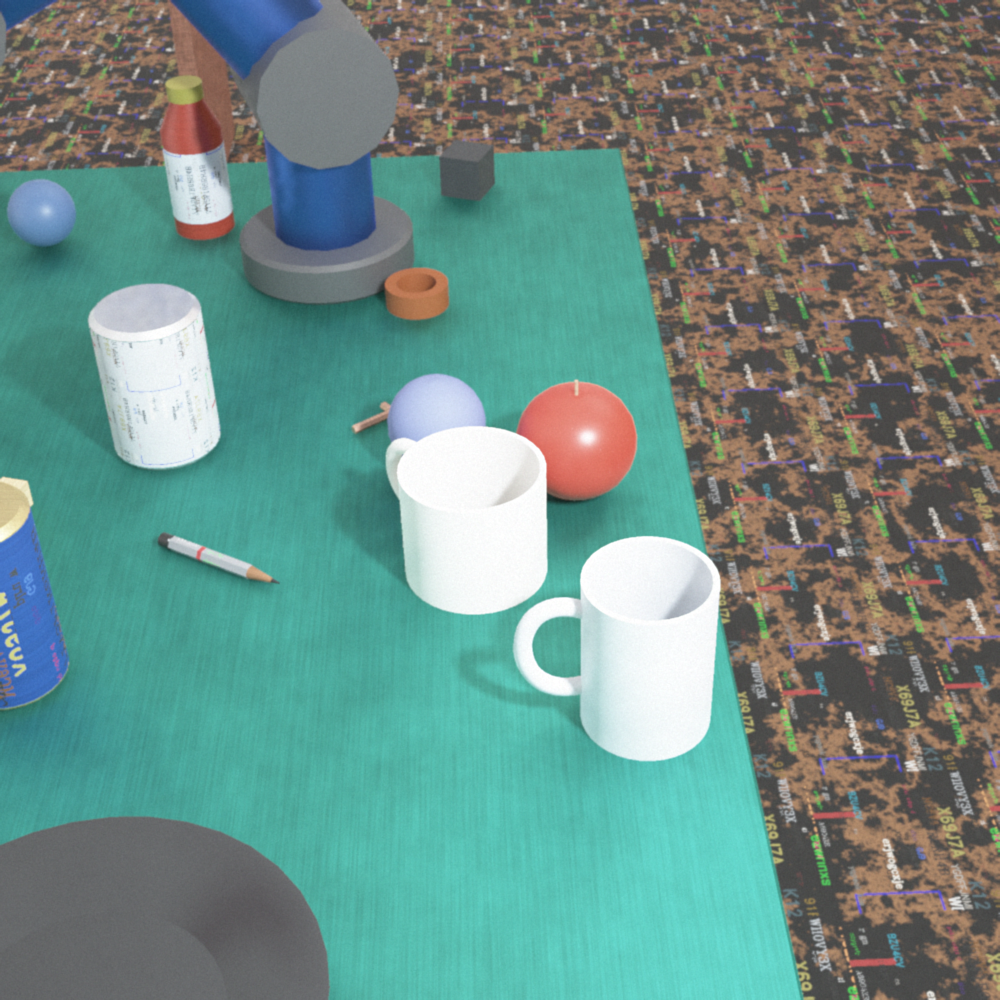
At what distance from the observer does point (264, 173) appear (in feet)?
4.846

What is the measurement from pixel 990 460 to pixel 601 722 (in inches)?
72.75

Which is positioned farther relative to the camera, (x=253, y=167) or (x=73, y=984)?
(x=253, y=167)

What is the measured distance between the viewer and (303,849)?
0.816 m

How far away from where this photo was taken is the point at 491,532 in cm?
92.7

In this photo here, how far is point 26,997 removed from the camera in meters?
0.743

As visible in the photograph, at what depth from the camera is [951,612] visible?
224.8cm

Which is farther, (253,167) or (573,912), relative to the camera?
(253,167)

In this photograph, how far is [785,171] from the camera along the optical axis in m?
3.426

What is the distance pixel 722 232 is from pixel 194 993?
8.693 ft

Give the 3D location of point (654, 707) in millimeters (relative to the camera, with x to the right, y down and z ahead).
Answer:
(82, 110, 836)

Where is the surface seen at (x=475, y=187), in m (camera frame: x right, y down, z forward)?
(-0.022, -0.280, 1.412)

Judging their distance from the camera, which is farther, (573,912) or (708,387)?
(708,387)

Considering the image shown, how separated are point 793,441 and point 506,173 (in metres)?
1.252

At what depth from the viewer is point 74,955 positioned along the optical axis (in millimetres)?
762

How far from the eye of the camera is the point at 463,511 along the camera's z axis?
91.8 centimetres

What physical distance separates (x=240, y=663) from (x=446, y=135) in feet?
9.363

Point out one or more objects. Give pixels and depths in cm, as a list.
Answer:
- can [155,375]: 104.5 cm
- pencil [212,558]: 100.1 cm
